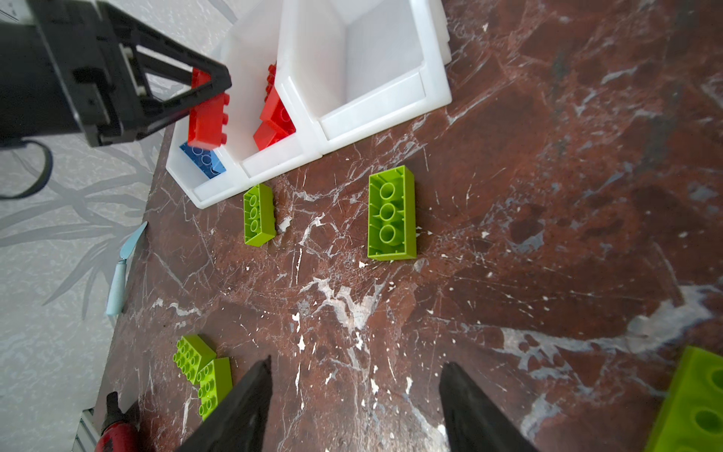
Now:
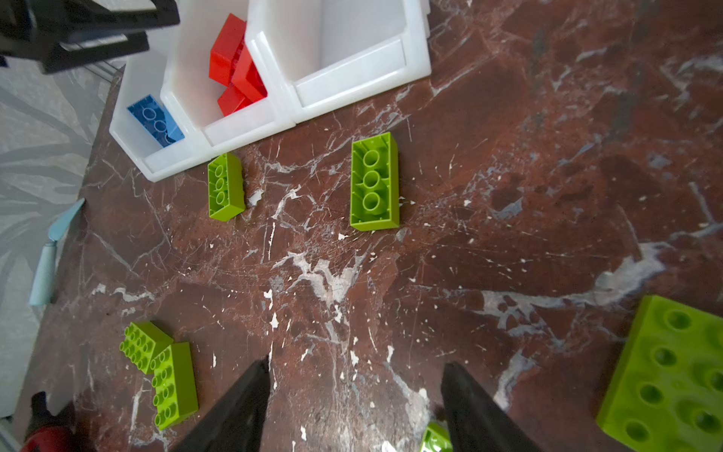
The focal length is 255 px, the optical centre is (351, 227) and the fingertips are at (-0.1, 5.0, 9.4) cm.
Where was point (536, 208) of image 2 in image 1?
[558, 243]
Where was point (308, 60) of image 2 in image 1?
[333, 94]
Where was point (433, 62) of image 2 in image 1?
[452, 92]
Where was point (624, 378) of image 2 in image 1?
[662, 439]
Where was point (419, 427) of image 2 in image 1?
out of view
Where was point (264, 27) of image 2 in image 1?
[291, 72]
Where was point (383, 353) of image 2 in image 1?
[402, 384]
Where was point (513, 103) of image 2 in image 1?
[532, 130]
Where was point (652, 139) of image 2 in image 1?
[693, 168]
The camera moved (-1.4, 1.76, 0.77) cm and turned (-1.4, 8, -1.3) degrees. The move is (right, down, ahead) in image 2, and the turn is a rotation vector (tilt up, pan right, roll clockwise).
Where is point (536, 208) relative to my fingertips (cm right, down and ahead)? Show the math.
Same point in image 1: (558, 243)
Lens distortion: small
With the camera's turn undone = (558, 243) rotated by (1.4, -8, 1.3) degrees = (504, 239)
Shift in x = 504 − 536 = -32 px
Pixels from centre = 504 − 351 = 153 px
Depth = (focal length × move right − pixels from centre × move ahead) ÷ shift = (255 × (-1.4) − 153 × 0.77) ÷ (-32) = (-357 − 117.81) ÷ (-32) = -474.81 ÷ (-32) = 14.8 cm
Right of the camera = (x − centre x) × depth ÷ focal length = (536 − 351) × 14.8 ÷ 255 = 10.7 cm
Down from the camera = (y − centre y) × depth ÷ focal length = (208 − 227) × 14.8 ÷ 255 = -1.1 cm
Offset = (right, down, depth) − fingertips = (10.7, -1.1, 14.8) − (-0.1, 5.0, 9.4) = (10.8, -6.1, 5.4) cm
Would the fingertips close on that exact spot? no
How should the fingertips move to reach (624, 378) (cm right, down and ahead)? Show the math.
Same point in image 1: (662, 439)
Lens distortion: small
With the camera's turn undone = (662, 439) rotated by (1.4, -8, 1.3) degrees = (578, 407)
Shift in x = 578 − 624 = -46 px
Pixels from centre = 578 − 351 = 227 px
Depth = (focal length × move right − pixels from centre × move ahead) ÷ shift = (255 × (-1.4) − 227 × 0.77) ÷ (-46) = (-357 − 174.79) ÷ (-46) = -531.79 ÷ (-46) = 11.6 cm
Right of the camera ≈ 12.5 cm
Down from the camera ≈ 6.4 cm
Offset = (right, down, depth) − fingertips = (12.5, 6.4, 11.6) − (-0.1, 5.0, 9.4) = (12.6, 1.4, 2.2) cm
Would the fingertips close on that exact spot? no
